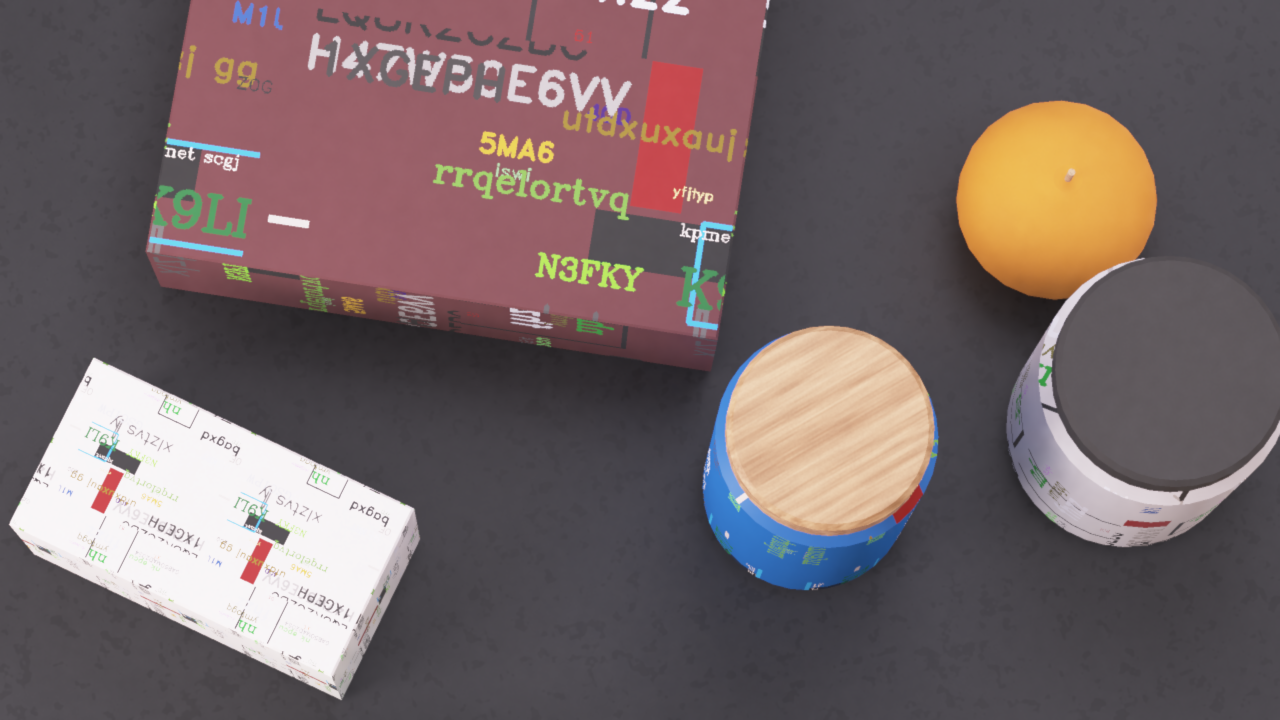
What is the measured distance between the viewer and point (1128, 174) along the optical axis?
1457mm

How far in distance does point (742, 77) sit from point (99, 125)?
0.242 meters

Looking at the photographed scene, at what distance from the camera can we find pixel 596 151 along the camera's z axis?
4.765 ft

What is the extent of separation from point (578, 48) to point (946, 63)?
0.151 m

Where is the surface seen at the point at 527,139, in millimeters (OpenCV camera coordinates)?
(-40, -78, 1453)

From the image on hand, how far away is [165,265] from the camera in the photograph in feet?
4.794

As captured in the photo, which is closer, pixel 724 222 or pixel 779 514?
pixel 779 514

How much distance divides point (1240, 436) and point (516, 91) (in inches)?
11.23

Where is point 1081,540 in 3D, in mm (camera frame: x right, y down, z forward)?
(161, 66, 1492)

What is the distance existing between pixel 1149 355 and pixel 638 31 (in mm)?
223

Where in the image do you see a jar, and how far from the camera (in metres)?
(818, 457), 1.361 metres

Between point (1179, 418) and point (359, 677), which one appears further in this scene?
point (359, 677)

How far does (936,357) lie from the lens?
150.4 centimetres

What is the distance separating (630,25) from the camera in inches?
57.54

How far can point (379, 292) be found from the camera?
1.450 m

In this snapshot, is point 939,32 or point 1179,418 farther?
point 939,32

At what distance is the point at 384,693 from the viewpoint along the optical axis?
1.476 metres

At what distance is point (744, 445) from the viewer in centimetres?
136.2
